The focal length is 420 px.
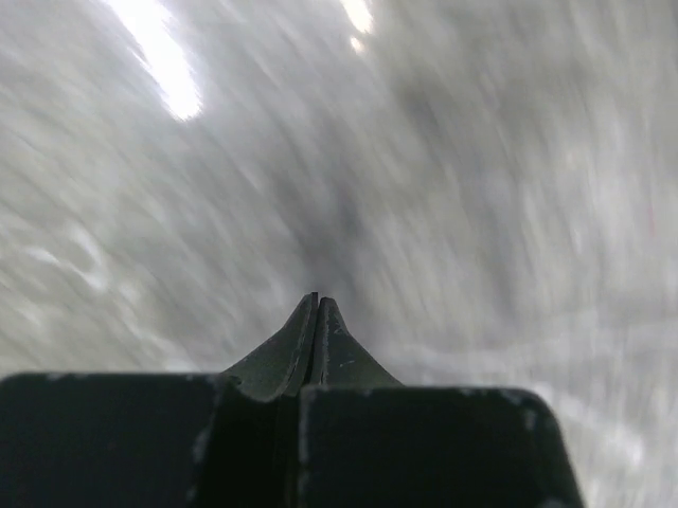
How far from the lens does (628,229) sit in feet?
0.52

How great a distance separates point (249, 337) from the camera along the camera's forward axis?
6.47 inches

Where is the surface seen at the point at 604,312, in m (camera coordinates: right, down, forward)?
(0.114, 0.024, 0.175)

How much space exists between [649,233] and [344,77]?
132 mm

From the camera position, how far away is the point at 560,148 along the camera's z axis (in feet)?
0.46

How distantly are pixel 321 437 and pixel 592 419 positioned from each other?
227 millimetres

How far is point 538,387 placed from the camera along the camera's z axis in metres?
0.19

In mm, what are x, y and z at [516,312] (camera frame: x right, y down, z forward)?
(74, 23, 170)

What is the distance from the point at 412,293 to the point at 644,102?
3.98 inches

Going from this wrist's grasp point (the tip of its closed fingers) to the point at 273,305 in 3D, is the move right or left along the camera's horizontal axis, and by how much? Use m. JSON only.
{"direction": "left", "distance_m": 0.018}

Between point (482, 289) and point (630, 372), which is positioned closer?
point (482, 289)

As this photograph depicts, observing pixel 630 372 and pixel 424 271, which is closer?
pixel 424 271

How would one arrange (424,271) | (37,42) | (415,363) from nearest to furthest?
(37,42)
(424,271)
(415,363)

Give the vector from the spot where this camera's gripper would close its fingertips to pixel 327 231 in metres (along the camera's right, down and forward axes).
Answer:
(0.002, -0.027, -0.002)

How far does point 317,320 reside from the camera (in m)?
0.12

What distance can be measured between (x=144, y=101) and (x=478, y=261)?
4.97 inches

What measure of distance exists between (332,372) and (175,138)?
0.297 feet

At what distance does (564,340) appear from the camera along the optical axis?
18.0 centimetres

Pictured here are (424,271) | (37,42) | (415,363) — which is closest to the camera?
(37,42)

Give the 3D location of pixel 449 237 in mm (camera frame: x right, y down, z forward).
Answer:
(41, -7, 152)

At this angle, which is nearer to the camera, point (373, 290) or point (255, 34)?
point (255, 34)

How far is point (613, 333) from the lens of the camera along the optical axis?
0.18 m

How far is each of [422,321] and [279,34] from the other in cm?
11.5

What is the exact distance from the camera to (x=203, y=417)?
34mm

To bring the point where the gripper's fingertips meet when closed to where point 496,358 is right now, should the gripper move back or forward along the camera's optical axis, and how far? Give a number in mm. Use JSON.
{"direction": "forward", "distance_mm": 32}

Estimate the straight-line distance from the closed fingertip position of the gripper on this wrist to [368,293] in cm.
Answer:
2.1

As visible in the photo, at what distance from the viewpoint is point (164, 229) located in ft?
0.46
